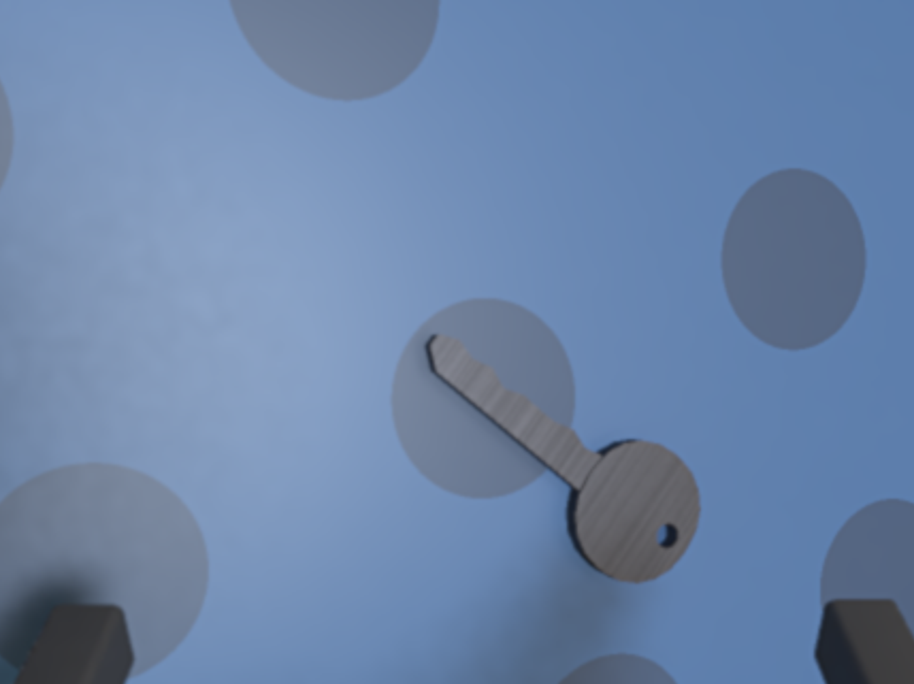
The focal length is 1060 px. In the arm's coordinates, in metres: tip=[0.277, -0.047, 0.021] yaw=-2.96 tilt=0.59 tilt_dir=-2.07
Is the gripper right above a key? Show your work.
Key: at (599, 482)
Where the gripper would land: (383, 575)
Error right in the picture ≈ 0.034 m
Error up in the picture ≈ 0.012 m
Picture right, in the arm's axes = (cos(yaw), sin(yaw)) = (cos(-2.96), sin(-2.96)) = (-0.984, -0.181)
Picture up, in the arm's axes = (-sin(yaw), cos(yaw)) = (0.181, -0.984)
Move = error right × picture right + error up × picture up = 0.034 × (-0.984, -0.181) + 0.012 × (0.181, -0.984) = (-0.031, -0.018) m
Goal = tip + move = (0.277, -0.047) + (-0.031, -0.018) = (0.246, -0.065) m
Length of the move = √((-0.031)² + (-0.018)²) = 0.036 m
Lined up (within 0.02 m)? 0.036 ≥ 0.02, so no
